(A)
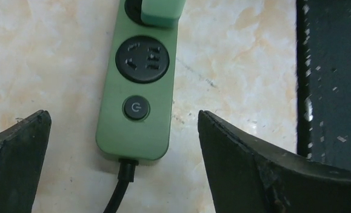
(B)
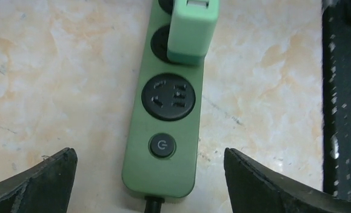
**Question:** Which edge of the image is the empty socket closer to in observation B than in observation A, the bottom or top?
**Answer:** bottom

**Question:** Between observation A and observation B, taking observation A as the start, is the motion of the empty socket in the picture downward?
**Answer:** yes

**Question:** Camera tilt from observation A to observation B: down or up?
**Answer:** up

